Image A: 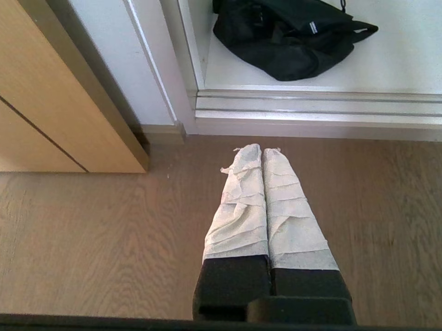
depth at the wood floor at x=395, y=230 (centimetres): 68
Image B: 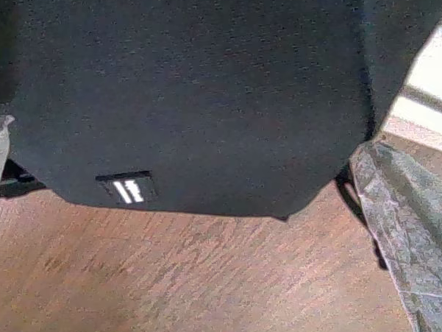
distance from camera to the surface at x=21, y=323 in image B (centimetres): 47
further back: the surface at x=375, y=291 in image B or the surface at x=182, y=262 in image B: surface at x=375, y=291 in image B
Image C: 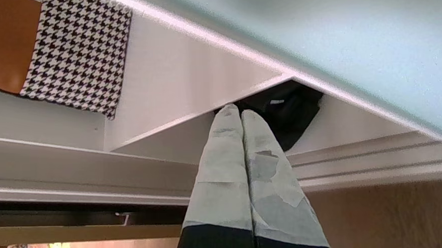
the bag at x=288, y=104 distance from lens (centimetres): 92
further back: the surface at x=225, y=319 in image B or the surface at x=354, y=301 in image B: surface at x=354, y=301 in image B
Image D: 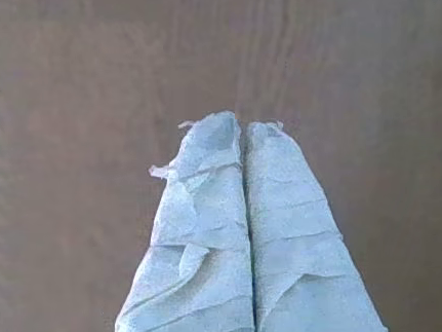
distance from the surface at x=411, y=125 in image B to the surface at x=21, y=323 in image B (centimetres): 40
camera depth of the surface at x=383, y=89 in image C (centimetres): 25
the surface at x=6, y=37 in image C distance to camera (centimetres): 65
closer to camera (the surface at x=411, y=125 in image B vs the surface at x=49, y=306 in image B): surface at x=411, y=125 in image B
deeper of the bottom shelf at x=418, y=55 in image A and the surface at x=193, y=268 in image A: bottom shelf at x=418, y=55 in image A
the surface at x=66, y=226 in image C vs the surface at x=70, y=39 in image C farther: surface at x=66, y=226 in image C
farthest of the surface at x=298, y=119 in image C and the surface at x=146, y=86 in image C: surface at x=298, y=119 in image C
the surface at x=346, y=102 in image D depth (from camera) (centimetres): 54
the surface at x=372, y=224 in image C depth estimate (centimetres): 82
